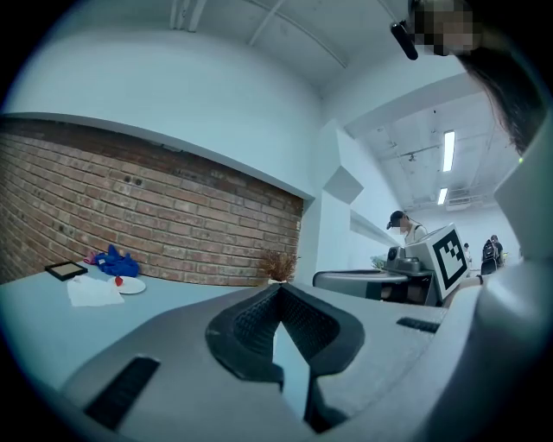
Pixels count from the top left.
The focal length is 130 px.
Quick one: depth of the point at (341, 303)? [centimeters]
The camera is 6.7 centimeters from the point at (341, 303).

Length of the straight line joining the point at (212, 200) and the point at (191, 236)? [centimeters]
22.0 centimeters

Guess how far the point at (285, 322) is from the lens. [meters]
Estimated at 0.095 meters.

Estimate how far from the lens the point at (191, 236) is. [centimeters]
Maybe 59.6 centimeters.

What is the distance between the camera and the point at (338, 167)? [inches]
The depth is 32.8 inches.

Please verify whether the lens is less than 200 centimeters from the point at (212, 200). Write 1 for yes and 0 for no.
1

